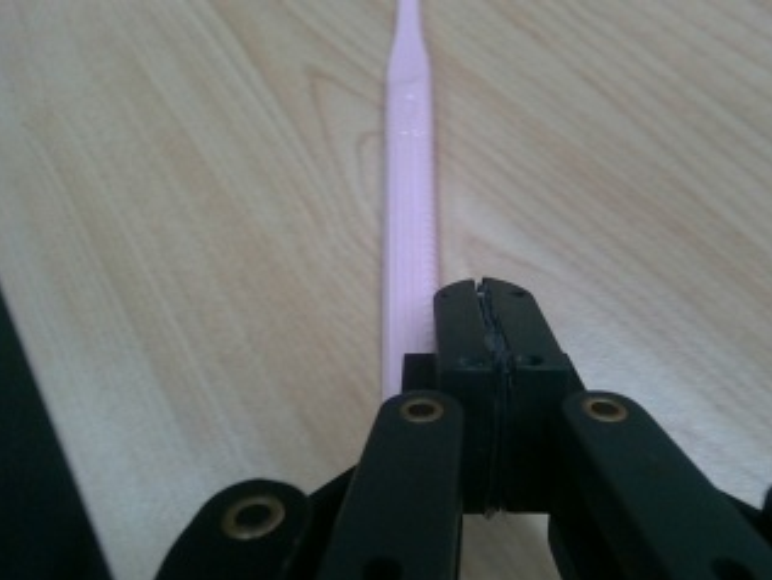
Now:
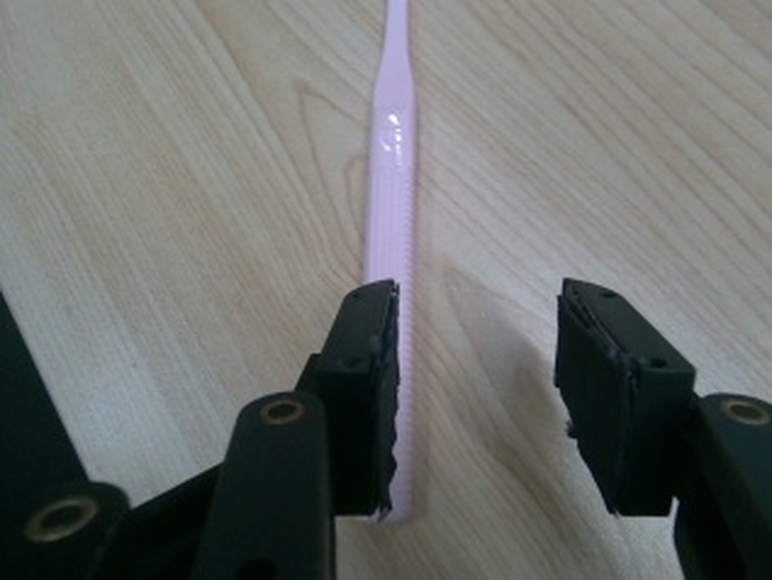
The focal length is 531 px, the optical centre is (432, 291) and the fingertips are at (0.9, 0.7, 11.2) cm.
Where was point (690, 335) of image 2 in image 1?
[737, 298]
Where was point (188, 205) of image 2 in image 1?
[194, 186]
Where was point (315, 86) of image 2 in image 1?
[326, 70]
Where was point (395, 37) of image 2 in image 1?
[407, 23]
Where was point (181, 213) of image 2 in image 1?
[186, 193]
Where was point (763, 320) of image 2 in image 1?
out of view
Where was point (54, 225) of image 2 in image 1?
[56, 209]
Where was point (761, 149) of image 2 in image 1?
out of view
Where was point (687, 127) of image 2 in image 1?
[714, 93]
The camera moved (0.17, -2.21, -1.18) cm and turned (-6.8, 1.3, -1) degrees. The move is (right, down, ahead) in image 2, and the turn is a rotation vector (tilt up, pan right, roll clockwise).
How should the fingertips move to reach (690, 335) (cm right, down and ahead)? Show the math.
In image 1: (737, 298)
Lens distortion: small
Corrected for the turn = (737, 298) rotated by (6.8, -1.3, 1) degrees = (723, 240)
Parallax in y = 240 - 335 = -95 px
Pixels from centre = 240 - 291 = -51 px
Depth = (focal length * move down - pixels from centre * move ahead) / parallax = (531 * (-2.21) - (-51) * (-1.18)) / (-95) = (-1173.51 - 60.18) / (-95) = -1233.69 / (-95) = 13.0 cm
Right of the camera = (x - centre x) * depth / focal length = (690 - 432) * 13.0 / 531 = 6.3 cm
Down from the camera = (y - centre y) * depth / focal length = (335 - 291) * 13.0 / 531 = 1.1 cm
Offset = (right, down, depth) - fingertips = (6.3, 1.1, 13.0) - (0.9, 0.7, 11.2) = (5.4, 0.4, 1.8) cm
If I closed now, would that point be between the fingertips? no
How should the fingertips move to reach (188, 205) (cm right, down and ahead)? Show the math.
In image 1: (194, 186)
Lens distortion: small
Corrected for the turn = (194, 186) rotated by (6.8, -1.3, 1) degrees = (174, 113)
Parallax in y = 113 - 205 = -92 px
Pixels from centre = 113 - 291 = -178 px
Depth = (focal length * move down - pixels from centre * move ahead) / parallax = (531 * (-2.21) - (-178) * (-1.18)) / (-92) = (-1173.51 - 210.04) / (-92) = -1383.55 / (-92) = 15.0 cm
Right of the camera = (x - centre x) * depth / focal length = (188 - 432) * 15.0 / 531 = -6.9 cm
Down from the camera = (y - centre y) * depth / focal length = (205 - 291) * 15.0 / 531 = -2.4 cm
Offset = (right, down, depth) - fingertips = (-6.9, -2.4, 15.0) - (0.9, 0.7, 11.2) = (-7.8, -3.1, 3.8) cm
If I closed now, would that point be between the fingertips? no
